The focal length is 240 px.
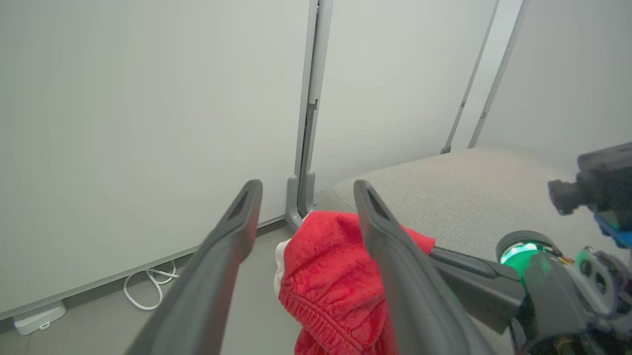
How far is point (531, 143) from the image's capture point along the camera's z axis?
1.142 meters

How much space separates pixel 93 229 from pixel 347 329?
25.52 inches

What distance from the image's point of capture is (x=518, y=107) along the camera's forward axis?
117.1cm

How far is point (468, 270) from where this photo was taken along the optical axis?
137 millimetres

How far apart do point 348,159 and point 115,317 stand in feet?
2.838

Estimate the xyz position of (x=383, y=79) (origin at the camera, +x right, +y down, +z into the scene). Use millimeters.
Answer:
(258, -341, 908)

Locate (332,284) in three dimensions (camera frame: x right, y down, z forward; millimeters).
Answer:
(10, 71, 148)

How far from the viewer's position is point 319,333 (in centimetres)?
14.3

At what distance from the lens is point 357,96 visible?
86.5 cm

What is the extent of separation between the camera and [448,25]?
1.000 metres

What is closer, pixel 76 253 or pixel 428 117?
pixel 76 253

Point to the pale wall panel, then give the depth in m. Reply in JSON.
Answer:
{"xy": [148, 124], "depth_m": 0.515}

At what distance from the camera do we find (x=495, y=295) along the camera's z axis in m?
0.117

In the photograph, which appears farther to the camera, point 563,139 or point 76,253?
point 563,139

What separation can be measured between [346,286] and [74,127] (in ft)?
1.900

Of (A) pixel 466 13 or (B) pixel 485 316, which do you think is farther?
(A) pixel 466 13

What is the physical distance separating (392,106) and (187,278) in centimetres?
105.3

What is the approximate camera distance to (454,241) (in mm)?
426
